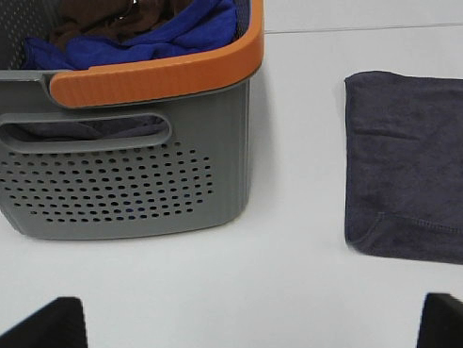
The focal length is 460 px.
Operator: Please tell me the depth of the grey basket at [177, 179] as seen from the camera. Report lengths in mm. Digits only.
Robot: 384
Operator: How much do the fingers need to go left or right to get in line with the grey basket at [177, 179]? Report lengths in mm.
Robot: left: 58
